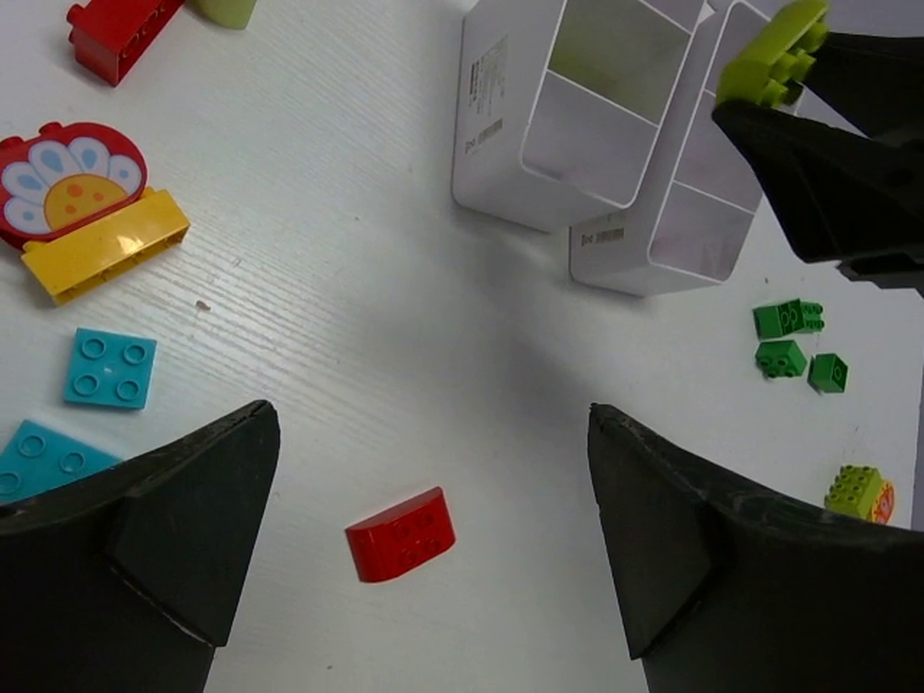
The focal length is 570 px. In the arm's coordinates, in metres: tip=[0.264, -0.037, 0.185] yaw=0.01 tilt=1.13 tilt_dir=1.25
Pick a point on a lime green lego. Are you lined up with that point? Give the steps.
Lime green lego: at (768, 72)
Where the gripper would land if lowered vertically: (251, 423)
Gap right in the picture ~ 0.130 m
Gap up in the picture ~ 0.132 m
Picture right, in the arm's axes = (cos(yaw), sin(yaw)) = (cos(0.01), sin(0.01)) = (1.000, 0.010)
Picture up, in the arm's axes = (-sin(yaw), cos(yaw)) = (-0.010, 1.000)
Move = gap right * picture right + gap up * picture up = 0.130 * (1.000, 0.010) + 0.132 * (-0.010, 1.000) = (0.129, 0.133) m
Target = tip + move = (0.264, -0.037) + (0.129, 0.133) = (0.393, 0.096) m
Length of the move = sqrt(0.129**2 + 0.133**2) = 0.185 m
Lined up (within 0.02 m)? 0.185 >= 0.02, so no
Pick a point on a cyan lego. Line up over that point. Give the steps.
Cyan lego: at (110, 368)
Where the gripper would land if lowered vertically: (251, 423)
Gap right in the picture ~ -0.067 m
Gap up in the picture ~ 0.023 m
Picture right, in the arm's axes = (cos(yaw), sin(yaw)) = (cos(0.01), sin(0.01)) = (1.000, 0.010)
Picture up, in the arm's axes = (-sin(yaw), cos(yaw)) = (-0.010, 1.000)
Move = gap right * picture right + gap up * picture up = -0.067 * (1.000, 0.010) + 0.023 * (-0.010, 1.000) = (-0.067, 0.022) m
Target = tip + move = (0.264, -0.037) + (-0.067, 0.022) = (0.197, -0.015) m
Length of the move = sqrt((-0.067)**2 + 0.022**2) = 0.071 m
Lined up to begin with (within 0.02 m)? 0.071 >= 0.02, so no
